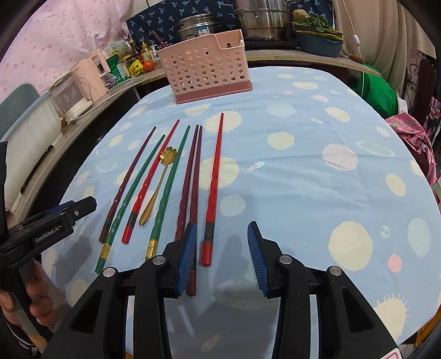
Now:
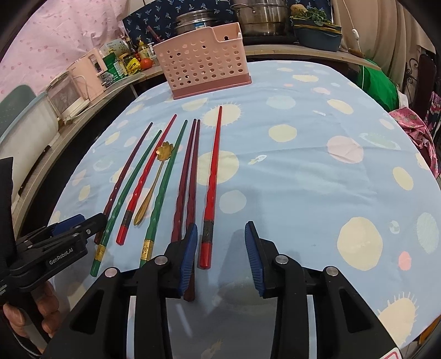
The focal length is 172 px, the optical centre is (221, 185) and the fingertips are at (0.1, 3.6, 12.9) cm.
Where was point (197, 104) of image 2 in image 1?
[199, 110]
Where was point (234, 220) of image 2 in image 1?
[233, 222]
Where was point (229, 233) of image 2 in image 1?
[228, 234]
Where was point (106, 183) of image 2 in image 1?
[111, 184]
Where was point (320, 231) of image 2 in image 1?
[312, 234]
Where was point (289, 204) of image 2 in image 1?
[285, 208]
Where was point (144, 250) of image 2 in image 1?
[149, 249]
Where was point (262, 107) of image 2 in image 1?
[262, 114]
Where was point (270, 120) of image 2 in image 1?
[269, 128]
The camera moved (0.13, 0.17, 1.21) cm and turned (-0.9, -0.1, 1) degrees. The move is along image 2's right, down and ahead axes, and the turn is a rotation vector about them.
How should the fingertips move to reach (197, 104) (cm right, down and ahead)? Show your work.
Same point in image 1: (199, 110)
Lens distortion: small
Without the rotation = (199, 110) rotated by (0.9, 0.1, -1) degrees = (198, 107)
Parallax in y = 107 − 104 = 3 px, too small to triangulate
Estimated depth ≈ 28.8 cm
Right of the camera ≈ -4.4 cm
Down from the camera ≈ -14.8 cm
Offset = (right, down, depth) − fingertips = (-4.4, -14.8, 28.8) − (0.1, 3.6, 12.9) = (-4.5, -18.4, 15.9) cm
Would the fingertips close on that exact spot? no
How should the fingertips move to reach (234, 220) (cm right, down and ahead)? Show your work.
Same point in image 1: (233, 222)
Lens distortion: small
Without the rotation = (233, 222) rotated by (0.9, 0.1, -1) degrees = (234, 219)
Parallax in y = 219 − 220 = -1 px, too small to triangulate
Estimated depth ≈ 14.1 cm
Right of the camera = (x − centre x) × depth / focal length = (234 − 221) × 14.1 / 172 = 1.1 cm
Down from the camera = (y − centre y) × depth / focal length = (220 − 185) × 14.1 / 172 = 2.9 cm
Offset = (right, down, depth) − fingertips = (1.1, 2.9, 14.1) − (0.1, 3.6, 12.9) = (1.0, -0.7, 1.2) cm
Would the fingertips close on that exact spot? maybe
